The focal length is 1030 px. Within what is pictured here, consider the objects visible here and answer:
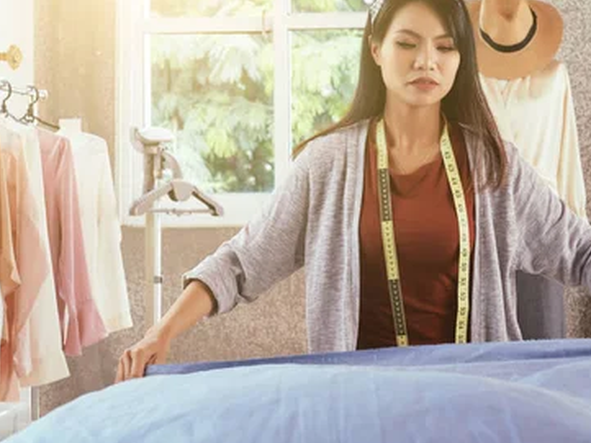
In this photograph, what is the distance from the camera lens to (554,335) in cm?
310

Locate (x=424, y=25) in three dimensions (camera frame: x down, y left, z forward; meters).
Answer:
(-0.34, -0.23, 1.80)

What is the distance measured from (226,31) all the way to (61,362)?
60.9 inches

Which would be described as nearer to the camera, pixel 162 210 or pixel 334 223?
pixel 334 223

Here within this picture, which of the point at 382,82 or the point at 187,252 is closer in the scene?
the point at 382,82

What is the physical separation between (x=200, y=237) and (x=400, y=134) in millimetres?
2098

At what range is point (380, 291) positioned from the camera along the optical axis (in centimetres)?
185

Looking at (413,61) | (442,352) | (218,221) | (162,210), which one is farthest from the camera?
(218,221)

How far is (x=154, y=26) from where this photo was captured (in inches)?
157

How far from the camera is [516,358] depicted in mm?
1352

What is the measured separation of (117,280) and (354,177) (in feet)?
5.86

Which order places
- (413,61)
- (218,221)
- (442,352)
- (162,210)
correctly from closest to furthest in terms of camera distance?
1. (442,352)
2. (413,61)
3. (162,210)
4. (218,221)

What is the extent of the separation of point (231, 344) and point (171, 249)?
43 cm

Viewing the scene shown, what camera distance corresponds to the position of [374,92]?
6.41 ft

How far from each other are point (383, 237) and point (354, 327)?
0.17 meters

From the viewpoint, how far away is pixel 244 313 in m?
3.89

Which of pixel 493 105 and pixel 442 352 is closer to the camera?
pixel 442 352

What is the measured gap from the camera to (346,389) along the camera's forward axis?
71cm

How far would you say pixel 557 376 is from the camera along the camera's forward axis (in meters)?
1.05

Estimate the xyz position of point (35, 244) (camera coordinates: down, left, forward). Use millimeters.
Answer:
(66, 747, 2990)

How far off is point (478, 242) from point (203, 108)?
233 centimetres

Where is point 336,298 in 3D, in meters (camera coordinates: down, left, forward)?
(0.14, -0.07, 1.86)

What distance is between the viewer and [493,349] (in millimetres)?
1375
